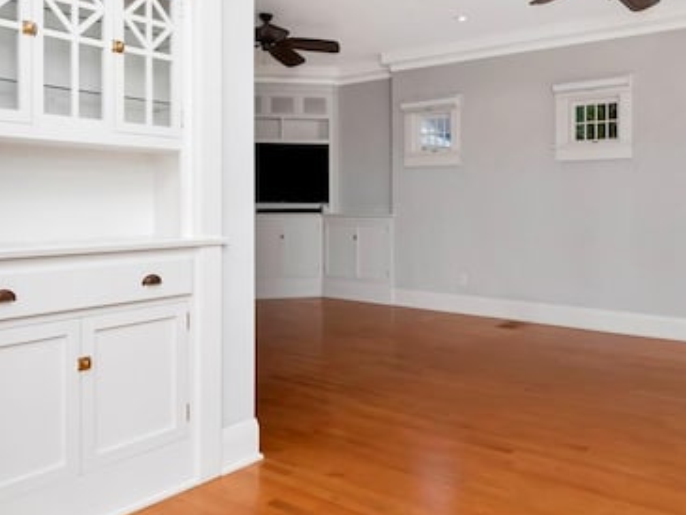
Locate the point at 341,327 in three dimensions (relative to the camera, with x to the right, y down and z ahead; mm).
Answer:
(10, 671, 6158)

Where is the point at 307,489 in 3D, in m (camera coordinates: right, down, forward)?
(-0.13, 0.97, 2.74)

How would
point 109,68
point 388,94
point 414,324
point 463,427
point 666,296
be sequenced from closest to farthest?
point 109,68
point 463,427
point 666,296
point 414,324
point 388,94

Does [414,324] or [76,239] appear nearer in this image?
[76,239]

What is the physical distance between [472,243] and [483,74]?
1.81 metres

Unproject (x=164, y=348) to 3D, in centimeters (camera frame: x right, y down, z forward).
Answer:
(-72, 37, 276)

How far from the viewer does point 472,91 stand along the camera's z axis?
6.45 metres

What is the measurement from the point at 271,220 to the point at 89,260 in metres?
5.58

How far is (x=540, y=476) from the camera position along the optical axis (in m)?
2.73

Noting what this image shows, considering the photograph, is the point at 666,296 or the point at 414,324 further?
the point at 414,324

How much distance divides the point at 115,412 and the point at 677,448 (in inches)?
101

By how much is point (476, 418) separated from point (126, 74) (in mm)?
2482

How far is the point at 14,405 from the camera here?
2.35 metres

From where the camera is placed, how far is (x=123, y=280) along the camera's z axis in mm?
2600

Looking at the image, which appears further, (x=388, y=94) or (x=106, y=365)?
(x=388, y=94)

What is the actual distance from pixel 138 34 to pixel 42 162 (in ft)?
2.07

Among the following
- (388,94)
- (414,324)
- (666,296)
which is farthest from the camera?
(388,94)

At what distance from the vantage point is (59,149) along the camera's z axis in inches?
105

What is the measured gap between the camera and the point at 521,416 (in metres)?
3.51

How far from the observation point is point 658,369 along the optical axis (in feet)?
14.1

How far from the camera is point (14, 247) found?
7.73 ft

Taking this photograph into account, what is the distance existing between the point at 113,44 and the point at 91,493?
1713 mm

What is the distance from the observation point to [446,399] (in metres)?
3.88
